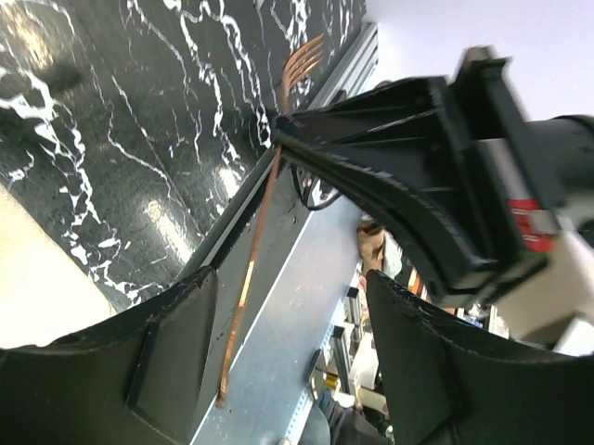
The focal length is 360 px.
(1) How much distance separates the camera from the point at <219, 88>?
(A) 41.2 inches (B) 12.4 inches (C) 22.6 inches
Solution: B
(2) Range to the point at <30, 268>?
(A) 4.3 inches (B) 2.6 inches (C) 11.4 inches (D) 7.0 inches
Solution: D
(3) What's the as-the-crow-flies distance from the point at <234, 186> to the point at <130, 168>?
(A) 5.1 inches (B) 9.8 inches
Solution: A
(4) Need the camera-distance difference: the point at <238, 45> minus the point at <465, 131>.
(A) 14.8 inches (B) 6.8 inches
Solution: B
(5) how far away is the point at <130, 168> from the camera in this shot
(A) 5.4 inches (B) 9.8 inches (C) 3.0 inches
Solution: B
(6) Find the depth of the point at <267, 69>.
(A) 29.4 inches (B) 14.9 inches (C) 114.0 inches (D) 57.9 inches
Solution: B
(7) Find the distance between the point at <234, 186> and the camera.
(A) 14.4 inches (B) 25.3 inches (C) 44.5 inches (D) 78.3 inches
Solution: A
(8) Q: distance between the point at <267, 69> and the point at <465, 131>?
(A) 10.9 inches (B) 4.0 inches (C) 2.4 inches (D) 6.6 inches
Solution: A
